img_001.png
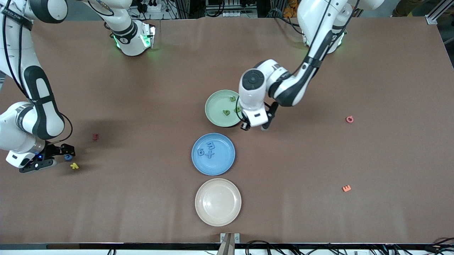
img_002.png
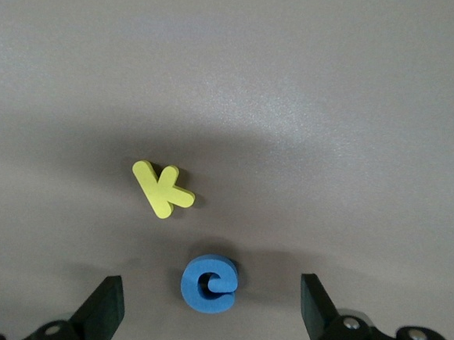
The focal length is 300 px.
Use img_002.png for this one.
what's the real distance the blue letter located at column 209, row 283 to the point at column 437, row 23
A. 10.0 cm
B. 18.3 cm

B

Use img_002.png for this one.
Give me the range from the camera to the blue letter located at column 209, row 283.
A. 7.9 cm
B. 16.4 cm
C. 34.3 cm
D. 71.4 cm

B

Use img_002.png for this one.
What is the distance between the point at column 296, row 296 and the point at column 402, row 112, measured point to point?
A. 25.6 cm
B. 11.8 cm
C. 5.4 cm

B

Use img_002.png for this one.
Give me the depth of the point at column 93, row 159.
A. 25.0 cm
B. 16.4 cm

B

